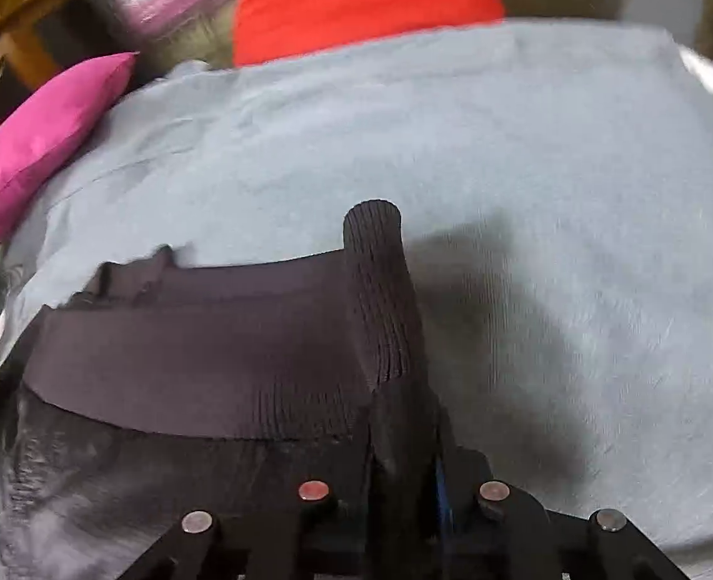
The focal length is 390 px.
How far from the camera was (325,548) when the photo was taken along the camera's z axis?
0.205 feet

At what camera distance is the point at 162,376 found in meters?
0.16

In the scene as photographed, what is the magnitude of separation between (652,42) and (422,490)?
15.89 inches

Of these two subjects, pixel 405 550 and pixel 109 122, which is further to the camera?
pixel 109 122

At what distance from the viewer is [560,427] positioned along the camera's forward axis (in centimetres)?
12.3

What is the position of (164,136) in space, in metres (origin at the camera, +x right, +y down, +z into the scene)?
(-0.228, -0.180, 0.387)

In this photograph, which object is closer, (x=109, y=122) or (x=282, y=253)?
(x=282, y=253)

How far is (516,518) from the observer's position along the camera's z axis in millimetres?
62

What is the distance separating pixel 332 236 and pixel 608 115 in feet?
0.65

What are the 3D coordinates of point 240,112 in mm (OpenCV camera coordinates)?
(-127, -188, 369)

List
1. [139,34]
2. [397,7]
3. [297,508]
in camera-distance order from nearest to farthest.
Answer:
[297,508]
[397,7]
[139,34]

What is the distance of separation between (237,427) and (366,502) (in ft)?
0.25

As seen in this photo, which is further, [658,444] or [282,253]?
[282,253]

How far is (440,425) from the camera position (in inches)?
3.92

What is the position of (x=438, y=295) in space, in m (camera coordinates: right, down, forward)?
(0.036, 0.002, 0.169)

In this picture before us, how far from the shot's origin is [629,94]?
0.658ft

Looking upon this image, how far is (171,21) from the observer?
639 mm

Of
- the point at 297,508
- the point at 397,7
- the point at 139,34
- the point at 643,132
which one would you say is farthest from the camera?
the point at 139,34

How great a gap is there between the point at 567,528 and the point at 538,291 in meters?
0.11

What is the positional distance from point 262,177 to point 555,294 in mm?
213

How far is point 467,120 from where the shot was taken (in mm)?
233

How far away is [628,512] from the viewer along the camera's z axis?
0.10 metres

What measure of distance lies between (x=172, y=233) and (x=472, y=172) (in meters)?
0.23
